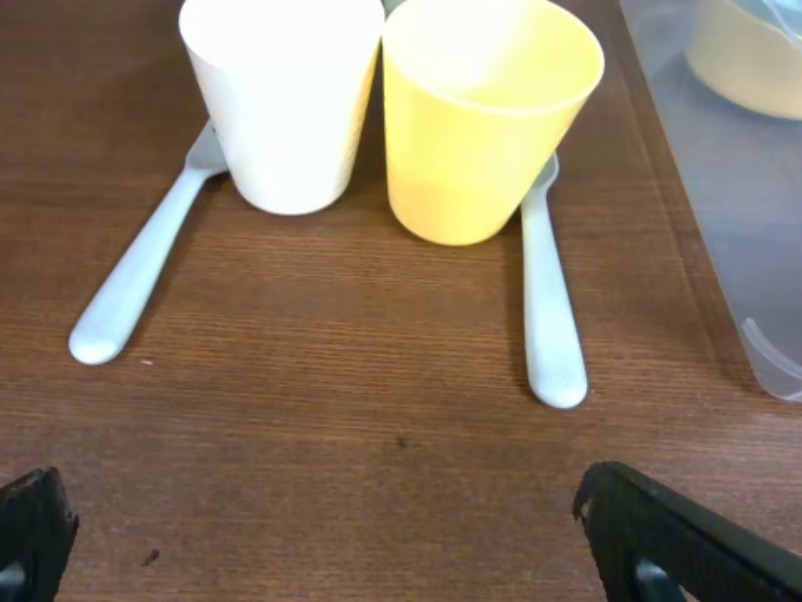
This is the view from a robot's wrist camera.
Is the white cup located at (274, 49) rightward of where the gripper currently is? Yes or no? no
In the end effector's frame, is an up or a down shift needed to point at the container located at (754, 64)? up
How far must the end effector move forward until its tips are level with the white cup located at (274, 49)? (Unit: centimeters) 17.1 cm
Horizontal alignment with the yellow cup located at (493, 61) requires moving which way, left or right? right
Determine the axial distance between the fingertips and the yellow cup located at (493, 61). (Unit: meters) 0.174 m
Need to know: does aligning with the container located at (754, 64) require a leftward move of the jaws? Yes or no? no
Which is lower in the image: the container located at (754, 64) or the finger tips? the finger tips
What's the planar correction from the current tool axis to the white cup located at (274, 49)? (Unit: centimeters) left 2.4 cm / up 6.8 cm
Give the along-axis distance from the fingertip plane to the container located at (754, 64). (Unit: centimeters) 22.4 cm
